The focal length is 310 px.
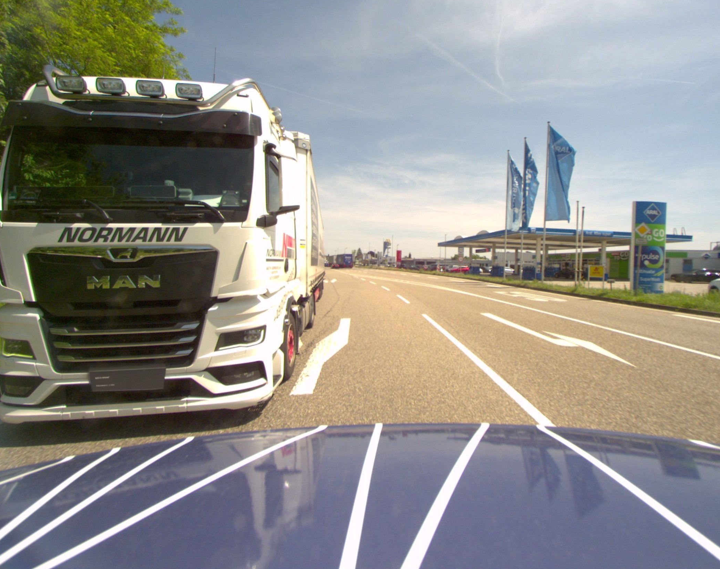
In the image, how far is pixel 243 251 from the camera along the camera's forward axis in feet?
10.1

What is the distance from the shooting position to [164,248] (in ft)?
9.65

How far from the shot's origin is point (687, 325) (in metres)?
7.72

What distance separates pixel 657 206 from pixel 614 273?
39689 mm

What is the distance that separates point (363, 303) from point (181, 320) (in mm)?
10456

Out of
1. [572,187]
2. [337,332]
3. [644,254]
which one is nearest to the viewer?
[337,332]

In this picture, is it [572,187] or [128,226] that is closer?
[128,226]

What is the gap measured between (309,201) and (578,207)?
51.5 feet

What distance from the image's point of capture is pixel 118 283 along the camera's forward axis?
302cm

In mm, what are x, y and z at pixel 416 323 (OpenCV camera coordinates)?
(1623, 1074, 8768)

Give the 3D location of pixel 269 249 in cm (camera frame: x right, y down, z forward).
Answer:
(-98, -39, 352)

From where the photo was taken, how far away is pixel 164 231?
2975 millimetres

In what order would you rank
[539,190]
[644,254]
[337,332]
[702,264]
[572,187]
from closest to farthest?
[337,332] → [644,254] → [572,187] → [539,190] → [702,264]

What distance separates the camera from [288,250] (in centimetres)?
479

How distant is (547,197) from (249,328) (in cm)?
2007

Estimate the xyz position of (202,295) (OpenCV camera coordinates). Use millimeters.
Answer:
(-1434, 100, 3013)

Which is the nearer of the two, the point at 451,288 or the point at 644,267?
the point at 644,267

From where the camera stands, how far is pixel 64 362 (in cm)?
304

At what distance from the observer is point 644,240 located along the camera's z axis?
35.2 ft

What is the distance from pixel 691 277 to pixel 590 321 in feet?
135

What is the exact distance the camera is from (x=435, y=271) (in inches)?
1519

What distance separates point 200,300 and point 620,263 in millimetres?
54022

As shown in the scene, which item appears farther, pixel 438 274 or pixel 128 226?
pixel 438 274
